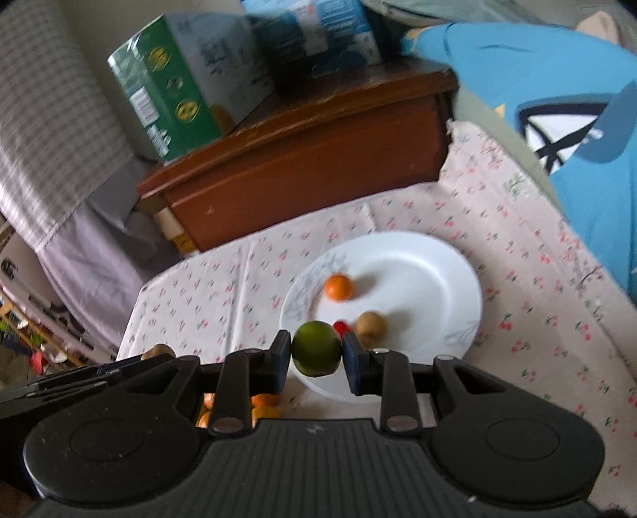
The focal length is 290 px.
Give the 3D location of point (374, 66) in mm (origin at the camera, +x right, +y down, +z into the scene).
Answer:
(103, -346, 417)

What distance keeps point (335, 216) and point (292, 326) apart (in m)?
0.192

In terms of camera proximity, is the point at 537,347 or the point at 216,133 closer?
the point at 537,347

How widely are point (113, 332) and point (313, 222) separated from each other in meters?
0.613

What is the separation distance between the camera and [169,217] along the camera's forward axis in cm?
60.2

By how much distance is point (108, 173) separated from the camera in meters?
0.542

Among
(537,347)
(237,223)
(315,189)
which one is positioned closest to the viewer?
(537,347)

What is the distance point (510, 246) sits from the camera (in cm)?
26.8

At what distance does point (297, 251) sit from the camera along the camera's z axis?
410mm

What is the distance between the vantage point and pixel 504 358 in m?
0.207

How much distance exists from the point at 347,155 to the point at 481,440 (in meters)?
0.392

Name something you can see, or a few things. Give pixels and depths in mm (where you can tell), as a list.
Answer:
- cherry tomato (341, 328)
- white plate (438, 275): 290 mm
- lime (317, 348): 135 mm
- tan fruit (371, 324): 258 mm
- blue cushion (557, 104)

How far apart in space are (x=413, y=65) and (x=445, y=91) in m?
0.078

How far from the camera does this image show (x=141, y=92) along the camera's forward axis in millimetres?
300

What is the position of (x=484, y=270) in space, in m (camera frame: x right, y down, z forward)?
(0.181, 0.003, 0.278)

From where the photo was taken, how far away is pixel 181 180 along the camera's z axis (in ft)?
1.279

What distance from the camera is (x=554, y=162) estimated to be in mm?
161

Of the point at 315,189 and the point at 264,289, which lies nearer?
the point at 264,289
